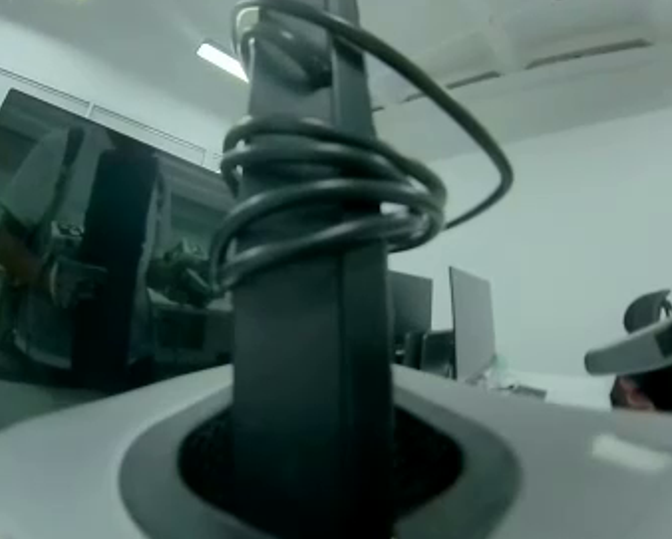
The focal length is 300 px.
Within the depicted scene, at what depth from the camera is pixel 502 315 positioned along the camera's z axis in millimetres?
2298

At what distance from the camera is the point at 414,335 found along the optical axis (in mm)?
973

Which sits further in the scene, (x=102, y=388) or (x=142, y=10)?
(x=142, y=10)

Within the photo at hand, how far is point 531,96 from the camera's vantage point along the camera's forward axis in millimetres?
2350

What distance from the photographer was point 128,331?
25.4 centimetres

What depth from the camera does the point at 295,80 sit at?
86mm

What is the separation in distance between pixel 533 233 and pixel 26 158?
278.7 centimetres

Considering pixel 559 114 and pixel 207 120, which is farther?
pixel 207 120

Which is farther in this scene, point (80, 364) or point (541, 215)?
point (541, 215)

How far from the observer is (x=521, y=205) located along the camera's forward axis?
2317 millimetres

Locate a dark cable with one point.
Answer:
[338, 193]

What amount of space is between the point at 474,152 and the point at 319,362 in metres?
3.145

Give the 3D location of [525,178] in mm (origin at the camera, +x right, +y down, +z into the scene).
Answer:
(1664, -731, 2317)

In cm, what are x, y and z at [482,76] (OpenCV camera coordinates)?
(169.0, -206.4, 275.0)

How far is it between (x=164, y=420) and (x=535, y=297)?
2632mm

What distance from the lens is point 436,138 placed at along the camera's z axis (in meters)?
2.969

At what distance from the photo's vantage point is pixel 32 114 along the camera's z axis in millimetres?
165

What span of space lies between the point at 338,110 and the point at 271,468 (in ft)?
0.351
